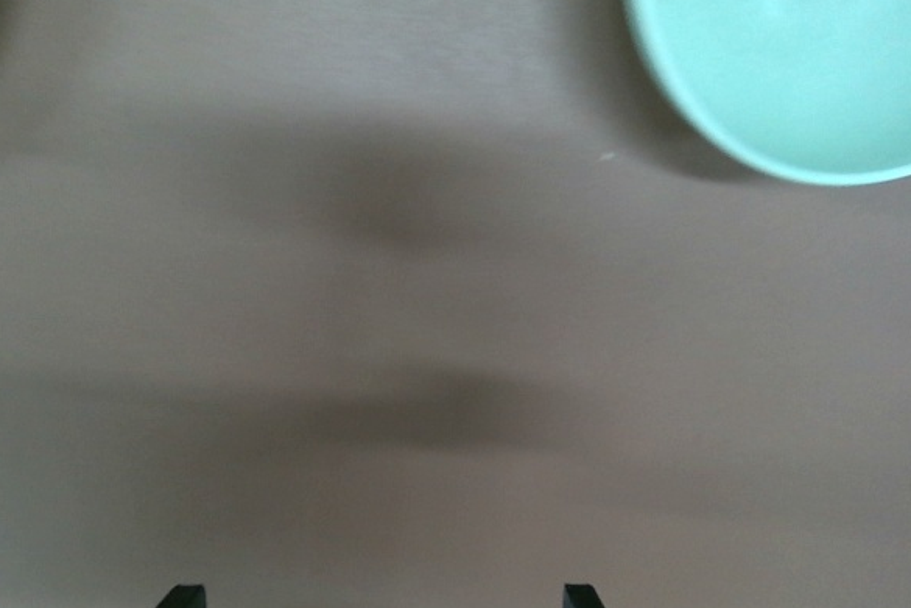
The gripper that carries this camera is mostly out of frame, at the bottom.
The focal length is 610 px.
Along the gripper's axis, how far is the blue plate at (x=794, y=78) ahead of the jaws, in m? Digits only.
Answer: 0.04
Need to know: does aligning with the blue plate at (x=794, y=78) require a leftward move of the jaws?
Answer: Nope.
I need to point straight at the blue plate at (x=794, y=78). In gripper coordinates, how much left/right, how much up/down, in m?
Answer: right: 0.13; up: 0.15
